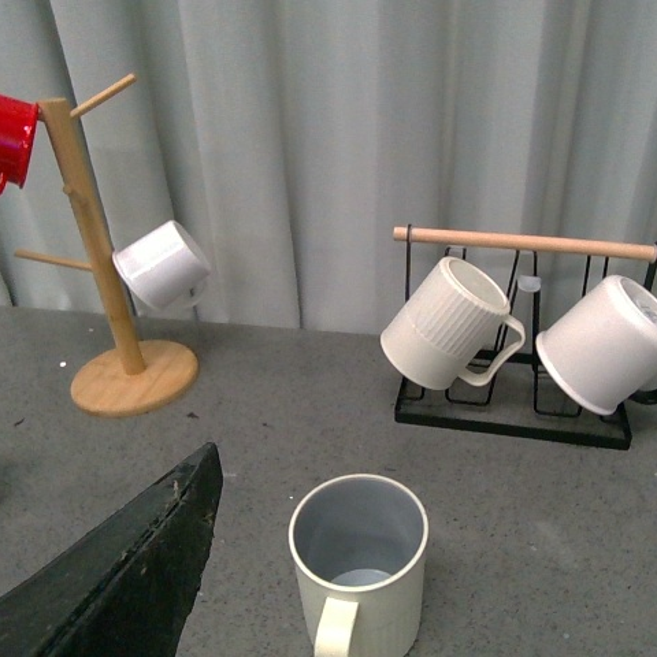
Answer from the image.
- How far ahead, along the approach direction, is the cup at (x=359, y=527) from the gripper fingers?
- Around 7.3in.
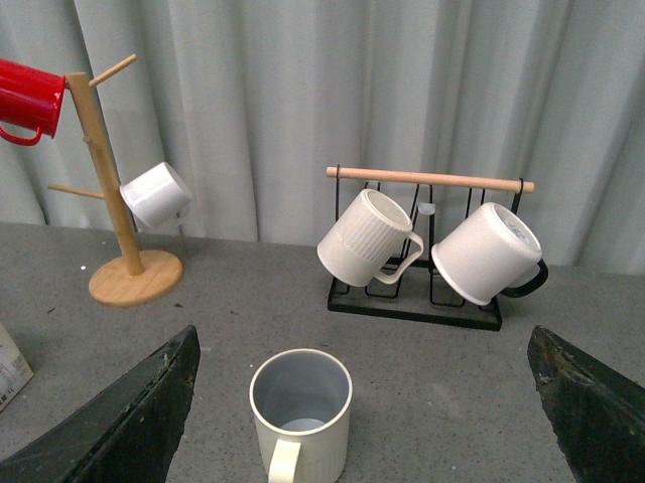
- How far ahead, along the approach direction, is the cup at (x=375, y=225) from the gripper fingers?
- Around 12.8in.
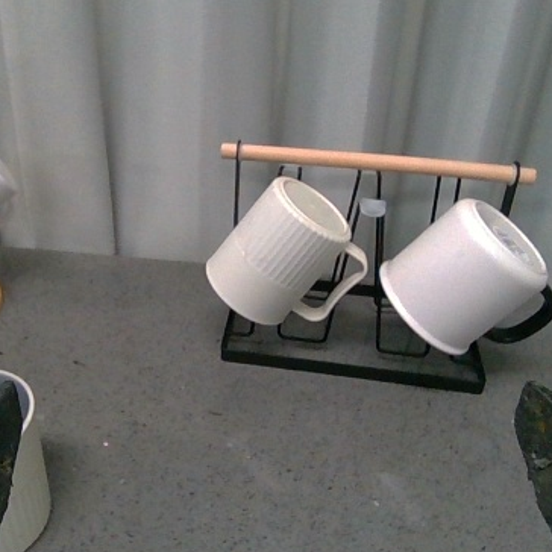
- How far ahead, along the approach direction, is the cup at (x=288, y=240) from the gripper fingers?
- Around 12.7in.
